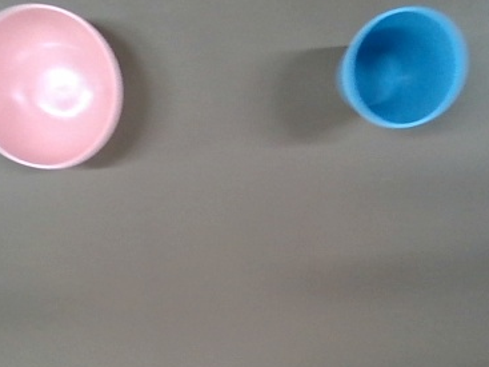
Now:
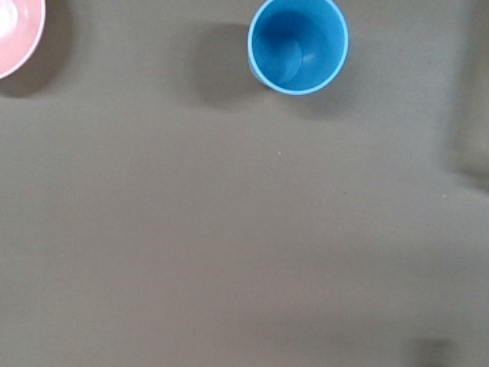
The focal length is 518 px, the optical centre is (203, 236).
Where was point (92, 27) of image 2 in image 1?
[166, 82]
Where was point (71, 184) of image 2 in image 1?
[168, 247]
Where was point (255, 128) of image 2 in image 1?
[356, 157]
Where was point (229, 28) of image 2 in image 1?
[313, 55]
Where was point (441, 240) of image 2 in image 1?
out of view
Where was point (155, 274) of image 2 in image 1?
[267, 325]
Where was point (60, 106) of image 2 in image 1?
[145, 169]
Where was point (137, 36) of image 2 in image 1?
[215, 82]
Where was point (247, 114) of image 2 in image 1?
[345, 143]
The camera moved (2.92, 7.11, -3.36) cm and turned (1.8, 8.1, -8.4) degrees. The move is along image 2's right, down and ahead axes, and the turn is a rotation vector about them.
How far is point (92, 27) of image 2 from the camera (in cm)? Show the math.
In image 1: (166, 82)
Lens distortion: small
Corrected for the turn = (166, 82) rotated by (-1.8, -8.1, 8.4) degrees = (114, 88)
Disparity in y = 88 - 27 = 61 px
Pixels from centre = 88 - 236 = -148 px
Depth = (focal length * move down - pixels from centre * move ahead) / disparity = (518 * 7.11 - (-148) * (-3.36)) / 61 = (3682.98 - 497.28) / 61 = 3185.7 / 61 = 52.2 cm
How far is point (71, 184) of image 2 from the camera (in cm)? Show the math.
In image 1: (168, 247)
Lens distortion: small
Corrected for the turn = (168, 247) rotated by (-1.8, -8.1, 8.4) degrees = (91, 253)
Disparity in y = 253 - 184 = 69 px
Pixels from centre = 253 - 236 = 17 px
Depth = (focal length * move down - pixels from centre * move ahead) / disparity = (518 * 7.11 - 17 * (-3.36)) / 69 = (3682.98 - (-57.12)) / 69 = 3740.1 / 69 = 54.2 cm
